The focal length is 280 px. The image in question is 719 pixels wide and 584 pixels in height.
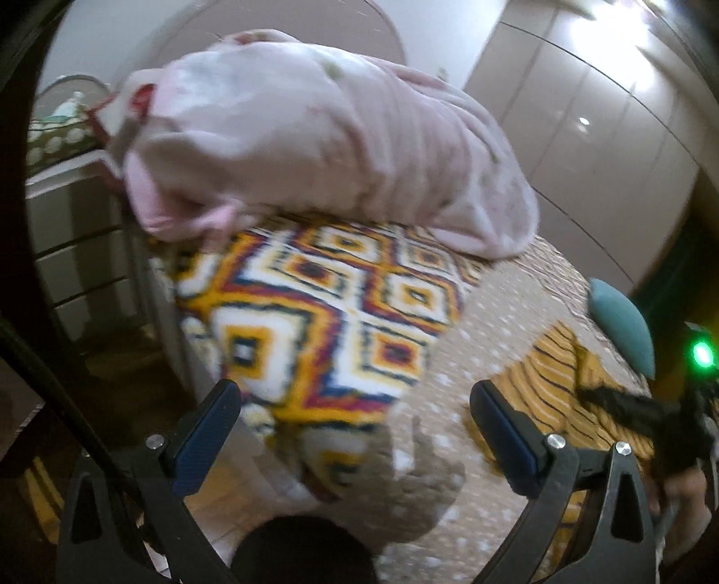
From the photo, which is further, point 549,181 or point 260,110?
point 549,181

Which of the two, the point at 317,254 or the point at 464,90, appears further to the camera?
the point at 464,90

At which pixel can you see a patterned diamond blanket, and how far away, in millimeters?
(324,306), 254 millimeters

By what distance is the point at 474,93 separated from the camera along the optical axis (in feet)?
5.458

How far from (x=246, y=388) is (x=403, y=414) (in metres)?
0.123

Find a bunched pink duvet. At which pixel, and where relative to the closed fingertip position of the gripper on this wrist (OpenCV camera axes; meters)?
[324, 139], offset (-0.034, -0.213, 0.136)

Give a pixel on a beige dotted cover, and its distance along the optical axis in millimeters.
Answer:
(503, 297), 453 millimeters

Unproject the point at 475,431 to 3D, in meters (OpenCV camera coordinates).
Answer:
(0.104, 0.114, 0.207)

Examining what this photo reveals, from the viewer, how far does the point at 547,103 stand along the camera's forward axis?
4.427 feet

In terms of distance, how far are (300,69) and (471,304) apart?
1.261 ft

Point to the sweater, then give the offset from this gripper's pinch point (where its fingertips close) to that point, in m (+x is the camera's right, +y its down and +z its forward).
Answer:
[548, 382], offset (0.256, 0.072, 0.159)

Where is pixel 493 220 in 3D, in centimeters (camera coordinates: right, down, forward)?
(28.1, -16.5, 49.8)

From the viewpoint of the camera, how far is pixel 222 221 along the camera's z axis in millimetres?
242

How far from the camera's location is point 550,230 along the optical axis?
5.816 ft

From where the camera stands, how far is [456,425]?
207 millimetres

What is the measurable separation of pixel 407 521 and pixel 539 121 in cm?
248.6

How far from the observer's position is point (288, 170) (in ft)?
0.894

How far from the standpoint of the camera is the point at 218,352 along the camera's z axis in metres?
0.223

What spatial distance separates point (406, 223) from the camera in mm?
508

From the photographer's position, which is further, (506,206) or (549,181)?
(549,181)

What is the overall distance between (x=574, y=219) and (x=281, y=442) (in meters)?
2.399
